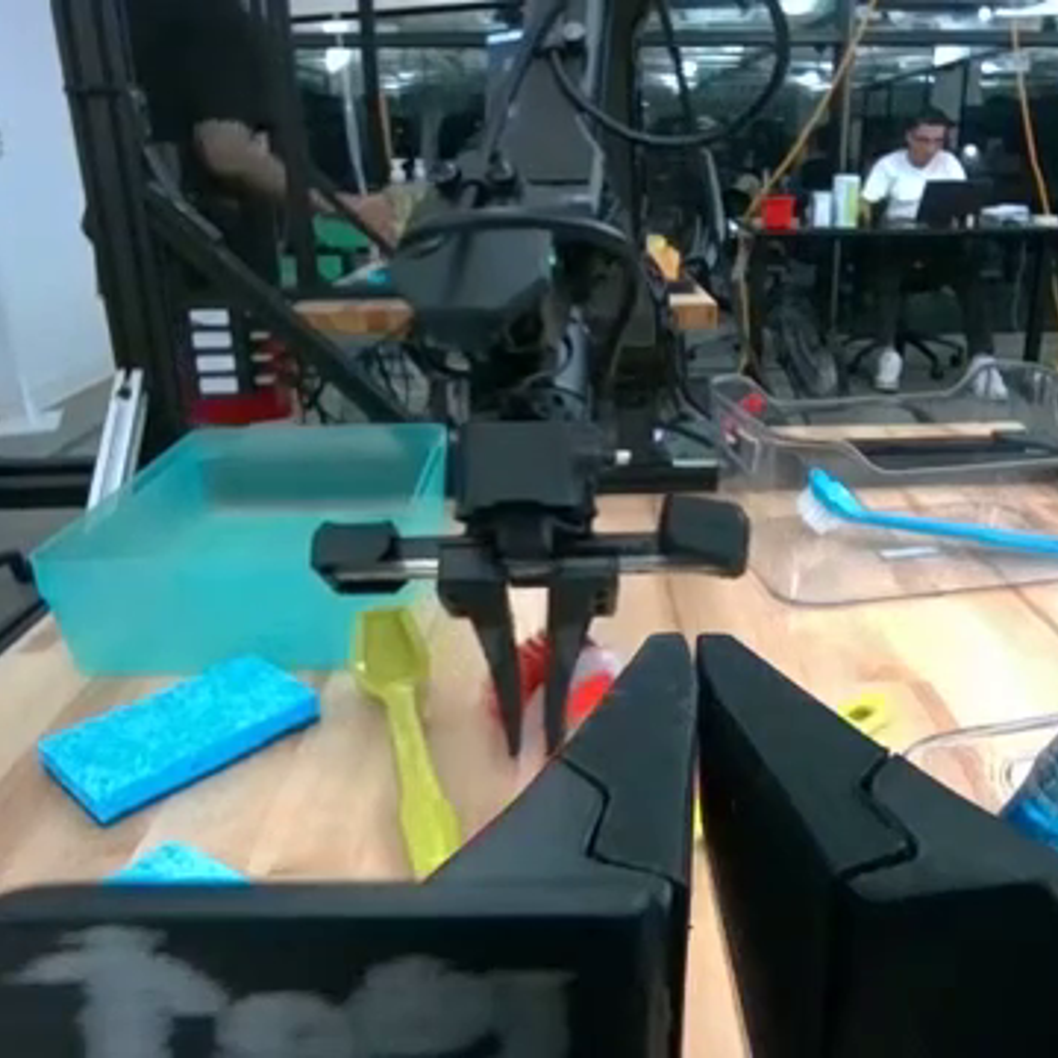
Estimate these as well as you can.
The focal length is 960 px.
**Question:** Pushing the blue sponge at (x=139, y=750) from its right side in the image, would it travel toward the middle or the edge of the photo?
(1) the middle
(2) the edge
**Answer:** 2

**Question:** Would swinging the camera right bring the blue sponge closer to the middle of the image?
(1) no
(2) yes
**Answer:** 1

